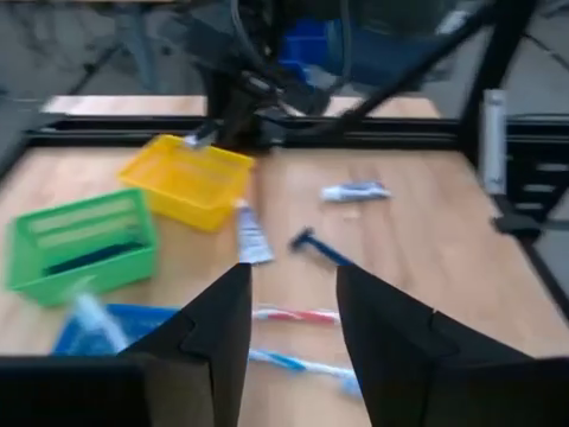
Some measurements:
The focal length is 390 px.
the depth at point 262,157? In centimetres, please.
Roughly 62.3 cm.

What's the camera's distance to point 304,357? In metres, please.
I'd say 0.376 m.

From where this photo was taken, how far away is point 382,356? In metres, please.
Looks like 0.076 m.

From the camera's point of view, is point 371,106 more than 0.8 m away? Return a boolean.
False

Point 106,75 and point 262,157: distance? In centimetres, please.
About 270.9 cm.

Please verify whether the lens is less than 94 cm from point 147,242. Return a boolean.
True

